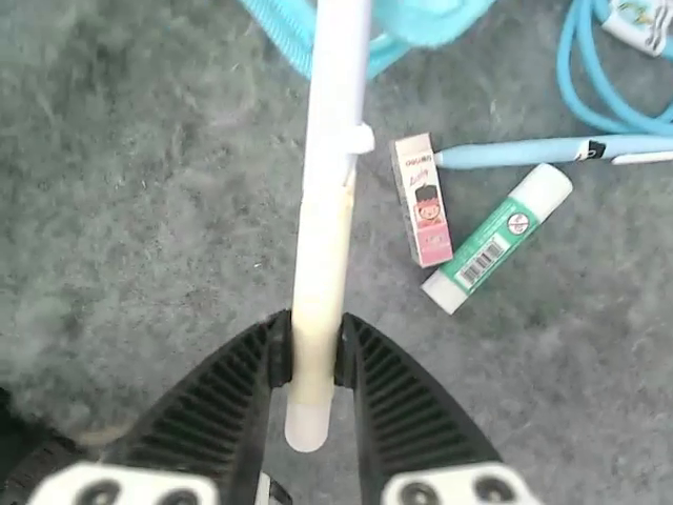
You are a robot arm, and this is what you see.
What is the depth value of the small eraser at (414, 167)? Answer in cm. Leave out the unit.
21.3

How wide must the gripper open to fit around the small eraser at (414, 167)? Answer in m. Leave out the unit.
0.018

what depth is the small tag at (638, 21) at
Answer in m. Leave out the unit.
0.224

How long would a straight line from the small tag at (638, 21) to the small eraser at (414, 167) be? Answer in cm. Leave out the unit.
13.0

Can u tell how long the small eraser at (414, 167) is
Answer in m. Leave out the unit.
0.059

